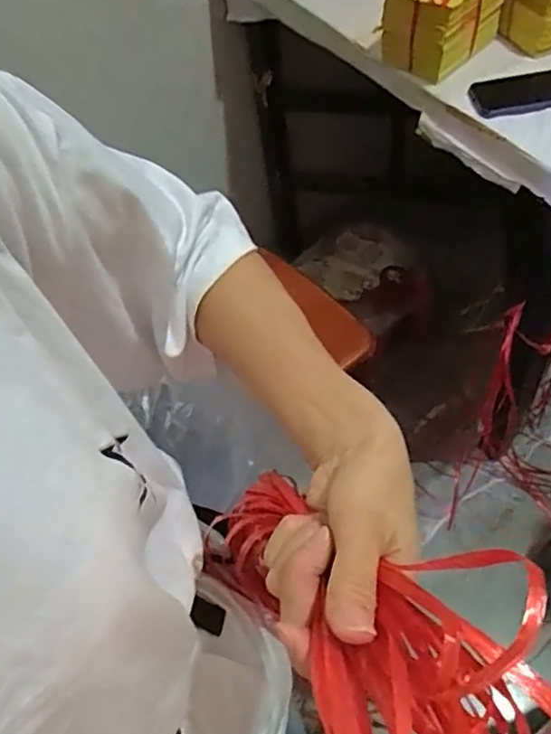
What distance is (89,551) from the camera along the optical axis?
25.2cm

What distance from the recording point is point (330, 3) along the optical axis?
3.795 feet

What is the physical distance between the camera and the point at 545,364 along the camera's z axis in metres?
1.43

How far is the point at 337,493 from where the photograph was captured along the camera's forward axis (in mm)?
297

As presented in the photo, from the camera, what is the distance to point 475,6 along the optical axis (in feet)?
3.03

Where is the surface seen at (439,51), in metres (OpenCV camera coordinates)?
(0.250, -0.475, 0.952)

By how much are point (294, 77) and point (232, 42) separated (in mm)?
165

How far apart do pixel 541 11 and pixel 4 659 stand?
1.10m

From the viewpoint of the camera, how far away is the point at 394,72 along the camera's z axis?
1037 millimetres

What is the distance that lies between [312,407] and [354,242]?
50.42 inches

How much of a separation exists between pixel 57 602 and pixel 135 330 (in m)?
0.21

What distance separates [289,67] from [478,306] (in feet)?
2.44

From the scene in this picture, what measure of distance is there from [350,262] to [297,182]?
0.39 m

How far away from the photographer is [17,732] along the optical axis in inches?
9.05

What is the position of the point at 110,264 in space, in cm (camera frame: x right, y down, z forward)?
(-8.9, -5.6, 35.6)

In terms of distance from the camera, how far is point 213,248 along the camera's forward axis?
41.5cm

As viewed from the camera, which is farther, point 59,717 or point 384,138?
point 384,138

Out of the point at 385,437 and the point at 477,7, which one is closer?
the point at 385,437

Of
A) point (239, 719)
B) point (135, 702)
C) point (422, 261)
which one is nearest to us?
point (135, 702)

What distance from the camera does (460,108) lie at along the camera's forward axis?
0.96m

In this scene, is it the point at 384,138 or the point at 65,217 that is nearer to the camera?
the point at 65,217

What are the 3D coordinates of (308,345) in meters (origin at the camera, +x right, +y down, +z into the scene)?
(0.021, -0.012, 0.378)

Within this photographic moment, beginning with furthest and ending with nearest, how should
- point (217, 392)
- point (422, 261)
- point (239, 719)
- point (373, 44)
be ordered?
point (422, 261)
point (373, 44)
point (217, 392)
point (239, 719)
